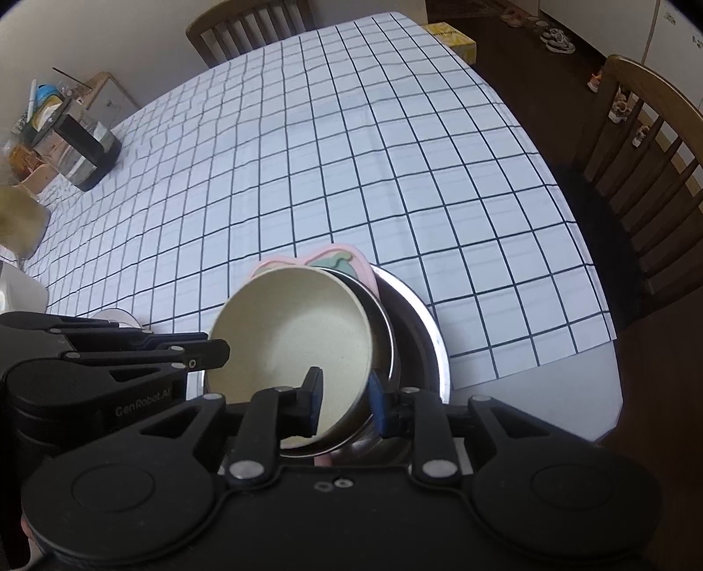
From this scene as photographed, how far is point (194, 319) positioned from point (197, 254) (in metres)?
0.079

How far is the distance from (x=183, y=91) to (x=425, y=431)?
0.738m

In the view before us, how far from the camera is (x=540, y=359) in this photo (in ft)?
0.749

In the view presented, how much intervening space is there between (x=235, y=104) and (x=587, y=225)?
2.395 ft

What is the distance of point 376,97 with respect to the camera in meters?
0.370

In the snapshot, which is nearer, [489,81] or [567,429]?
[567,429]

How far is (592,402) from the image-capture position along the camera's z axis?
0.671 ft

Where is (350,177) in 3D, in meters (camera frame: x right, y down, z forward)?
(0.005, -0.129, 0.331)

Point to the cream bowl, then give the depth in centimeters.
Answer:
[295, 334], 20.6 centimeters

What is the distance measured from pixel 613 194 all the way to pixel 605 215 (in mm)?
64

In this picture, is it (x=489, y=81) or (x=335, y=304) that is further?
(x=489, y=81)

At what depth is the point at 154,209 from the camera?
0.399m

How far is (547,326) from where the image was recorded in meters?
0.235

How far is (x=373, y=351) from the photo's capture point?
0.158 metres

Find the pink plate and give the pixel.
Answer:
(343, 259)

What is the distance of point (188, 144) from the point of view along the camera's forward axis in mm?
434

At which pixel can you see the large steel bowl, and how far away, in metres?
(429,334), 0.208 metres

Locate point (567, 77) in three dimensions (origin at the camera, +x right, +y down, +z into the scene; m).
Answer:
(1.266, -1.267, 1.211)

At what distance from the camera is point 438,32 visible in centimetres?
92.1

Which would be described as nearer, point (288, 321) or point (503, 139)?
point (288, 321)
